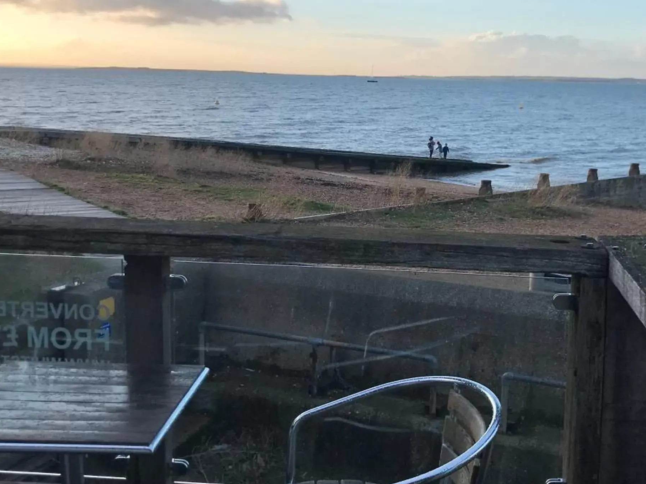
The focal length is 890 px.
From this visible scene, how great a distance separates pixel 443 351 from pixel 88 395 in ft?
3.83

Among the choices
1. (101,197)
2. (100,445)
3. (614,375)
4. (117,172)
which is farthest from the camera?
(117,172)

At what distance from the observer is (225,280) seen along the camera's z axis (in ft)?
10.3

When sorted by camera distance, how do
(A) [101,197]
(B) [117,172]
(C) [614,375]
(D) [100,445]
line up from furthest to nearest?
(B) [117,172] → (A) [101,197] → (C) [614,375] → (D) [100,445]

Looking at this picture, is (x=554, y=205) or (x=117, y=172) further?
(x=117, y=172)

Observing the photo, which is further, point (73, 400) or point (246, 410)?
point (246, 410)

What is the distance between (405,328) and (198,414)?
81 centimetres

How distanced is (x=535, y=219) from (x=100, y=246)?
1536cm

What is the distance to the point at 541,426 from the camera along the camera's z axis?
10.0ft

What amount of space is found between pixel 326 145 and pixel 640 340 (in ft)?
198

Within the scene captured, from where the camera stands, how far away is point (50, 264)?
3140 millimetres

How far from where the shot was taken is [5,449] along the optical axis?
7.48 feet

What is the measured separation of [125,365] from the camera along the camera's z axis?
296 cm

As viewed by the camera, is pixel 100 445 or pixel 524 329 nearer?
pixel 100 445

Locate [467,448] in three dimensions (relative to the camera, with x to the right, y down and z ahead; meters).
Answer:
(0.44, 0.63, 2.67)

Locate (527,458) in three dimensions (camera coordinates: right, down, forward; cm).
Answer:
(72, 76, 309)

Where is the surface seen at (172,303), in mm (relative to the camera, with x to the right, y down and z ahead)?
(-521, 213, 3153)

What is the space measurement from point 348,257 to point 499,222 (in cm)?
1394

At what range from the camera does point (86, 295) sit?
315 centimetres

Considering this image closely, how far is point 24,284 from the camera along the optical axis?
10.4ft

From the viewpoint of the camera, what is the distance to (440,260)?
113 inches

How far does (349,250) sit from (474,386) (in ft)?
2.11

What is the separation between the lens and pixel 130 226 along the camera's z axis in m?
3.04
